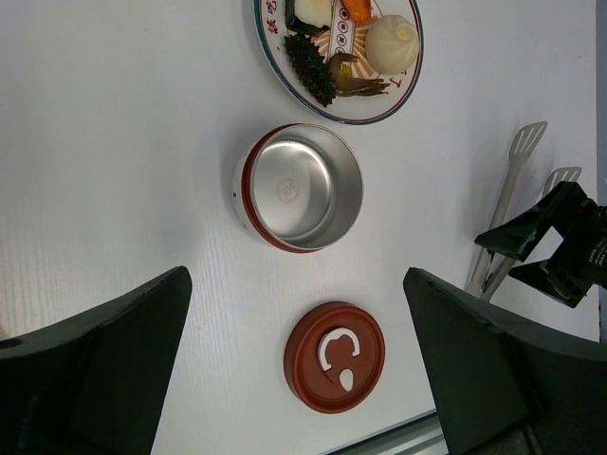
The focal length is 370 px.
The real-world distance between the surface at (398, 46) and the surface at (550, 116) is approximately 33.4 cm.
The real-world distance between the surface at (273, 266) and the surface at (362, 313) is approximately 11.1 cm.
The real-world distance between the surface at (358, 62) and the surface at (335, 120) is approximately 8.5 cm.
The depth of the surface at (44, 208) is 28.2 cm.
The distance between the lens and the surface at (335, 120) is 36.6 cm.
Looking at the surface at (358, 62) and the surface at (550, 116), the one further back is the surface at (550, 116).
